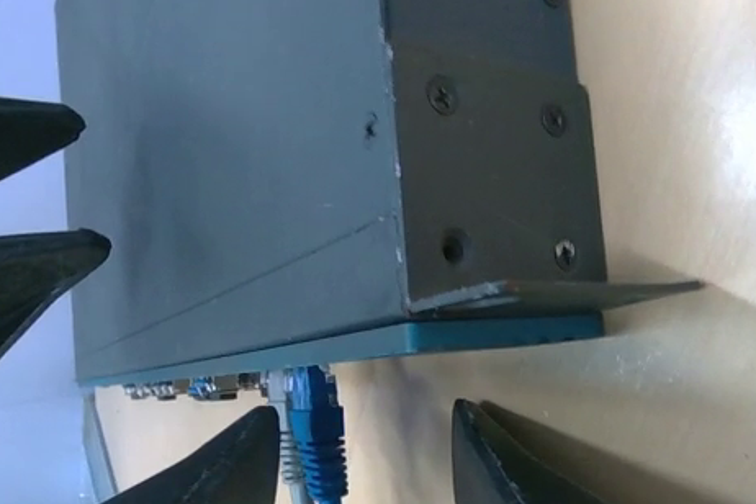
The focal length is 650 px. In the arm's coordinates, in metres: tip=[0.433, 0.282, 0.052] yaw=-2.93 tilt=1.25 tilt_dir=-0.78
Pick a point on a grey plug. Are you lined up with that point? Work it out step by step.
Grey plug: at (288, 429)
Where the gripper would land if lowered vertically: (440, 414)
Gap right in the image ~ -0.022 m
Gap up in the image ~ -0.003 m
Image right, in the arm's axes = (cos(yaw), sin(yaw)) = (cos(-2.93), sin(-2.93)) = (-0.978, -0.210)
Image up, in the arm's axes = (-sin(yaw), cos(yaw)) = (0.210, -0.978)
Move = gap right * image right + gap up * image up = -0.022 * (-0.978, -0.210) + (-0.003) * (0.210, -0.978) = (0.021, 0.008) m
Target = tip + move = (0.433, 0.282) + (0.021, 0.008) = (0.454, 0.290) m
Length of the move = sqrt(0.021**2 + 0.008**2) = 0.022 m
Lined up (within 0.02 m)? 0.022 >= 0.02, so no
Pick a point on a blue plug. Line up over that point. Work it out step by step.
Blue plug: at (324, 429)
Where the gripper would land if lowered vertically: (440, 414)
Gap right in the image ~ -0.011 m
Gap up in the image ~ -0.003 m
Image right, in the arm's axes = (cos(yaw), sin(yaw)) = (cos(-2.93), sin(-2.93)) = (-0.978, -0.210)
Image up, in the arm's axes = (-sin(yaw), cos(yaw)) = (0.210, -0.978)
Move = gap right * image right + gap up * image up = -0.011 * (-0.978, -0.210) + (-0.003) * (0.210, -0.978) = (0.010, 0.005) m
Target = tip + move = (0.433, 0.282) + (0.010, 0.005) = (0.443, 0.287) m
Length of the move = sqrt(0.010**2 + 0.005**2) = 0.011 m
Lined up to begin with (within 0.02 m)? 0.011 < 0.02, so yes
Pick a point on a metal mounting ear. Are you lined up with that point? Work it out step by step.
Metal mounting ear: at (581, 290)
Where the gripper would land if lowered vertically: (440, 414)
Gap right in the image ~ 0.070 m
Gap up in the image ~ 0.022 m
Image right, in the arm's axes = (cos(yaw), sin(yaw)) = (cos(-2.93), sin(-2.93)) = (-0.978, -0.210)
Image up, in the arm's axes = (-sin(yaw), cos(yaw)) = (0.210, -0.978)
Move = gap right * image right + gap up * image up = 0.070 * (-0.978, -0.210) + 0.022 * (0.210, -0.978) = (-0.064, -0.036) m
Target = tip + move = (0.433, 0.282) + (-0.064, -0.036) = (0.369, 0.246) m
Length of the move = sqrt((-0.064)**2 + (-0.036)**2) = 0.073 m
Lined up (within 0.02 m)? 0.073 >= 0.02, so no
